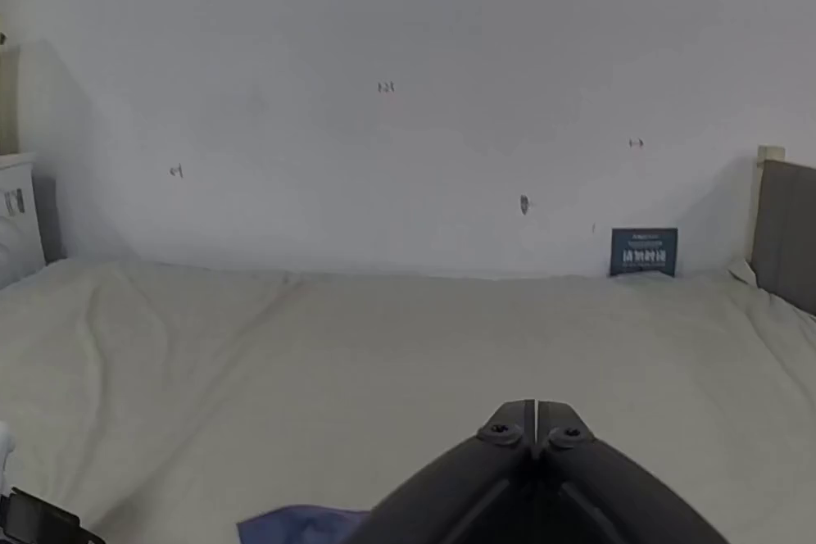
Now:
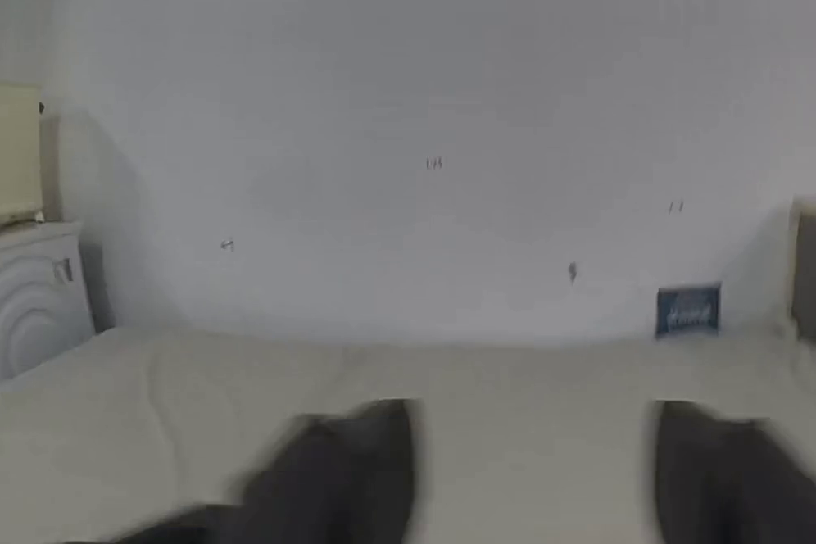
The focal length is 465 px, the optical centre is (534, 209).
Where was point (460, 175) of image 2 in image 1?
[410, 101]
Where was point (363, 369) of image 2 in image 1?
[300, 299]
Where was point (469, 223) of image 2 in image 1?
[417, 150]
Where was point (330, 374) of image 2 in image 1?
[266, 302]
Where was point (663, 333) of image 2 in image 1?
[616, 272]
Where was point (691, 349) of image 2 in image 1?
[642, 292]
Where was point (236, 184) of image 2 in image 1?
[186, 109]
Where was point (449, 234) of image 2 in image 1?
[396, 162]
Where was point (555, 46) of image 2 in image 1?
out of view
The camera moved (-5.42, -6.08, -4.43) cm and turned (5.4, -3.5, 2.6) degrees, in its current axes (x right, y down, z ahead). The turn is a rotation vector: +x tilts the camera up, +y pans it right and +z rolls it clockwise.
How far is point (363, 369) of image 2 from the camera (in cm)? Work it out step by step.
In image 1: (300, 299)
Lens distortion: too large to triangulate
Depth ≈ 97.9 cm
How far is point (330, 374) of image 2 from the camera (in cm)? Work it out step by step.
In image 1: (266, 302)
Lens distortion: too large to triangulate
Depth ≈ 93.8 cm
